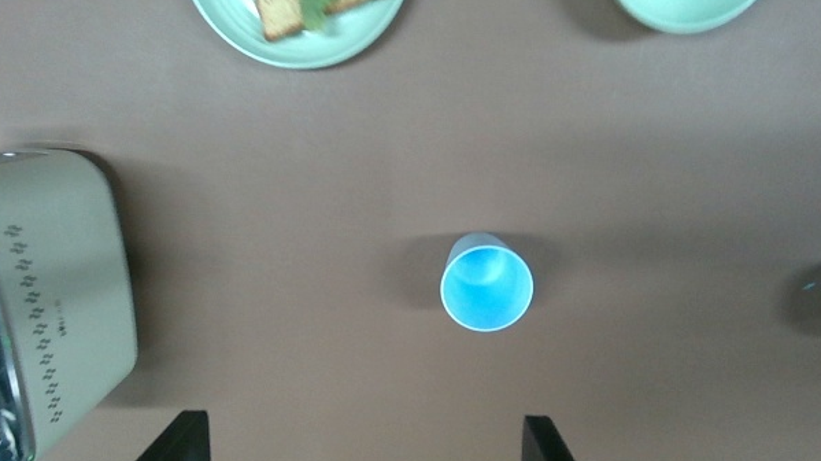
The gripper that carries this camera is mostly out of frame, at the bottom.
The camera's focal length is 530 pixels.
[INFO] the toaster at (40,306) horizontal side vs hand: Left
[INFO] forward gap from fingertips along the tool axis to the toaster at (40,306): 0.249 m
